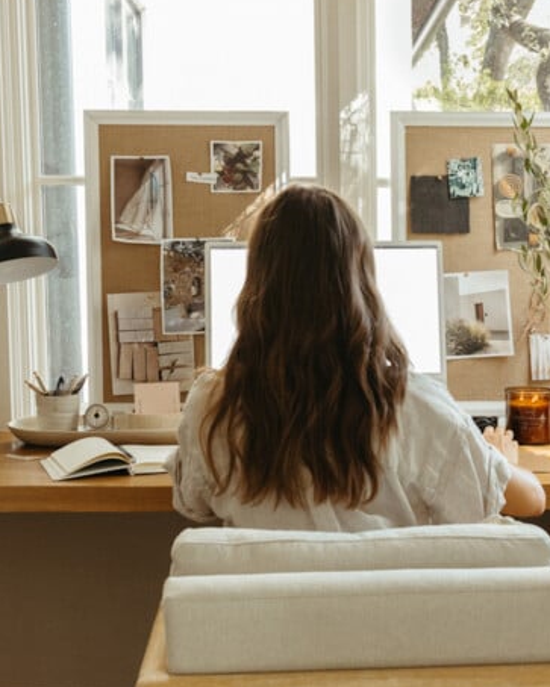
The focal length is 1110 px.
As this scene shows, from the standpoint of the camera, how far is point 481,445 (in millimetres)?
1655

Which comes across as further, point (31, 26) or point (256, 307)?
point (31, 26)

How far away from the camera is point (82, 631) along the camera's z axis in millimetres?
2819

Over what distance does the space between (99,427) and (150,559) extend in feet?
1.52

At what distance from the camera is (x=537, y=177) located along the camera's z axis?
106 inches

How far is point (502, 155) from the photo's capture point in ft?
9.20

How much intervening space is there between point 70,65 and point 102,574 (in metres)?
1.28

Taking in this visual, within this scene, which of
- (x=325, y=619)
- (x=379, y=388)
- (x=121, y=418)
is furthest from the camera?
(x=121, y=418)

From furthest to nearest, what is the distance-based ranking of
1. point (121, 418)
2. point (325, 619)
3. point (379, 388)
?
point (121, 418) > point (379, 388) > point (325, 619)

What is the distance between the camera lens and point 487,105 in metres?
2.88

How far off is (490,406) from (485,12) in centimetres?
100

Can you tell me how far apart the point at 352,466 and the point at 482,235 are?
135 cm

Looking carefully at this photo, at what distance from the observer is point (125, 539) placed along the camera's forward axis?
2819 millimetres

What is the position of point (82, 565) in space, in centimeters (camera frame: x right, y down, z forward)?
(-49, 56, 282)

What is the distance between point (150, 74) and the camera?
2.86 metres

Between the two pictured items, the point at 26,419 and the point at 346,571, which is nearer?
the point at 346,571

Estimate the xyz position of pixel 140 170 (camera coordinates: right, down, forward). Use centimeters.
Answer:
(-33, -42, 277)

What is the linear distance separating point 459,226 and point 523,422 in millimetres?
563

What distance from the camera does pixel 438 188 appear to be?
2.80m

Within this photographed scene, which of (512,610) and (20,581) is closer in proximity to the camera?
(512,610)

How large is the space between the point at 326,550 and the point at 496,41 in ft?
6.32

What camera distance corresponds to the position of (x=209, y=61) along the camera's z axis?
2870 millimetres

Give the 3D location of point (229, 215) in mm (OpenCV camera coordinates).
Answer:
(-112, -315, 2783)
